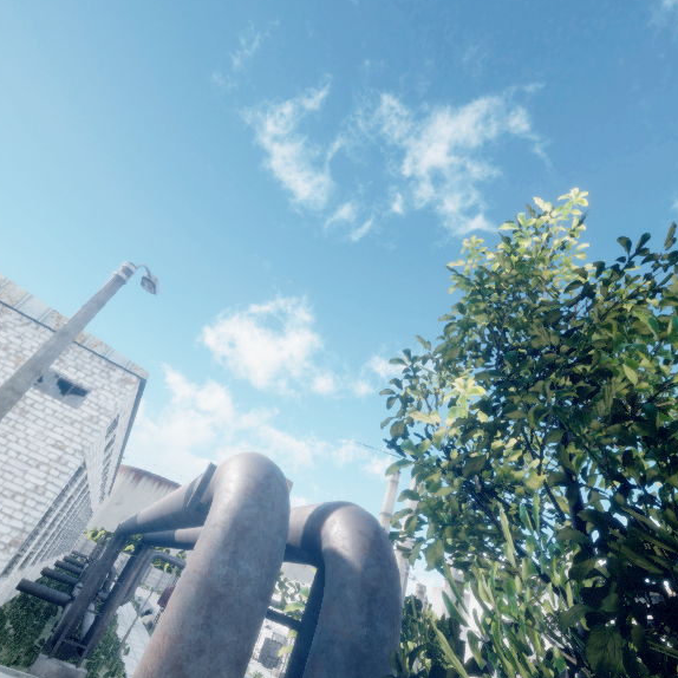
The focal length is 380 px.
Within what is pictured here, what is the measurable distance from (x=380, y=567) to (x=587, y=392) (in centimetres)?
194

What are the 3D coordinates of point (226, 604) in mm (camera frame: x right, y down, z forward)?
(-640, 1500, 2058)

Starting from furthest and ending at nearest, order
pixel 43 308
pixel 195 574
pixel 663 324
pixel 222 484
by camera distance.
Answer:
pixel 43 308 > pixel 663 324 > pixel 222 484 > pixel 195 574

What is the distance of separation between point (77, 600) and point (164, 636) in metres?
17.2

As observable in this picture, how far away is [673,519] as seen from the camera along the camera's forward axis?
1.33 metres

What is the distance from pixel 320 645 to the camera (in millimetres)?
2430

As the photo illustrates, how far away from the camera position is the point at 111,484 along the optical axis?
173 feet

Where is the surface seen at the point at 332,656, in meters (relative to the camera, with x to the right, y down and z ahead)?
(-0.05, 2.02, 2.34)

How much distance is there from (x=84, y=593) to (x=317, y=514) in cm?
1646

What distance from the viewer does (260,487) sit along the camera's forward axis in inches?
104

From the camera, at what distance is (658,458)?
1.44 m

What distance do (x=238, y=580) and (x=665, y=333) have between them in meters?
3.79

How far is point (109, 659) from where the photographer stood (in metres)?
16.7

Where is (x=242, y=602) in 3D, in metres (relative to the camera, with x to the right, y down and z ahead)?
(-0.56, 1.52, 2.10)

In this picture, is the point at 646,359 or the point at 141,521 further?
the point at 141,521

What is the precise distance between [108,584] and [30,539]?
1802 cm

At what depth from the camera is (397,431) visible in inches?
130

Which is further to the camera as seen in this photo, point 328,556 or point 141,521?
point 141,521

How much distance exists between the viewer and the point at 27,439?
14.9 meters

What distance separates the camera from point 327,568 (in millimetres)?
2872

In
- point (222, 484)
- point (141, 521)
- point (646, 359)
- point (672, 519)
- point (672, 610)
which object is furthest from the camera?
point (141, 521)

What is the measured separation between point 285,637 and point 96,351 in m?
36.3

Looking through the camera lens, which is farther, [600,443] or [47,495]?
[47,495]
